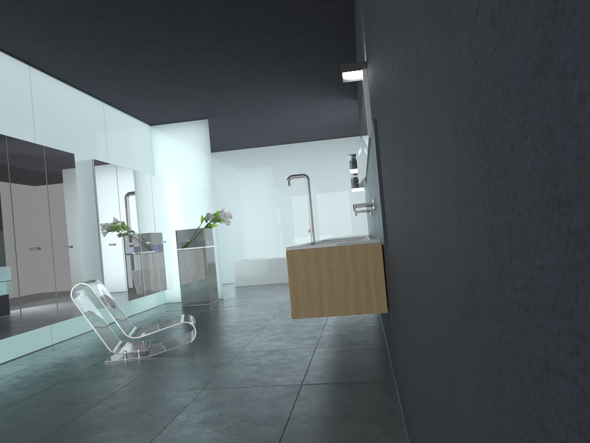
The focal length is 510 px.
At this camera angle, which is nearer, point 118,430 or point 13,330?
point 118,430

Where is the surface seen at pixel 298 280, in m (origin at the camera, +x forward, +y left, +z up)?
(3.94, -0.03, -0.36)

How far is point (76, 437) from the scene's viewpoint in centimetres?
328

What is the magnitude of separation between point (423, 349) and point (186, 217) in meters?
9.58

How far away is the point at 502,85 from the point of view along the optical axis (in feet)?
1.70

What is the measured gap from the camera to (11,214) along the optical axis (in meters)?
5.68

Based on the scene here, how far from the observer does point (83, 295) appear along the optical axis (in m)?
5.85

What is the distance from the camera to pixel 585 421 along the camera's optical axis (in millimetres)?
384

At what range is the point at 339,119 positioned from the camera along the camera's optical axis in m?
11.8

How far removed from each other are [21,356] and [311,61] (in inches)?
223

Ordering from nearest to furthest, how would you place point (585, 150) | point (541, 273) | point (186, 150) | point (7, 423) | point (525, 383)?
point (585, 150), point (541, 273), point (525, 383), point (7, 423), point (186, 150)

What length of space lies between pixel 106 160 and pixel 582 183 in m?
9.21

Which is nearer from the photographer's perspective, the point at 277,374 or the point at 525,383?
the point at 525,383

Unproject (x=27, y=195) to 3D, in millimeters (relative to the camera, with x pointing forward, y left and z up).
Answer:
(5994, 3133, 432)

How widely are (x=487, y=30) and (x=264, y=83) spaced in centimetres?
845

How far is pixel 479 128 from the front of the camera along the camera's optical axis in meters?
0.63

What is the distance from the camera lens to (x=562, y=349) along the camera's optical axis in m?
0.42

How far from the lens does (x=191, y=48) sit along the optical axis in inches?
269

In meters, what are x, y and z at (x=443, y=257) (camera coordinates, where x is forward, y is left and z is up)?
(1.00, -0.29, -0.05)

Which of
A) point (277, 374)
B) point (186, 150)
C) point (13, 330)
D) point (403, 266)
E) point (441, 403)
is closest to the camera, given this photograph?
point (441, 403)

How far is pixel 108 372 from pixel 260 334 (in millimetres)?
1923

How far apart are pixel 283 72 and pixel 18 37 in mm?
3753

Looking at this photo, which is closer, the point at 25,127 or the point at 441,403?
the point at 441,403
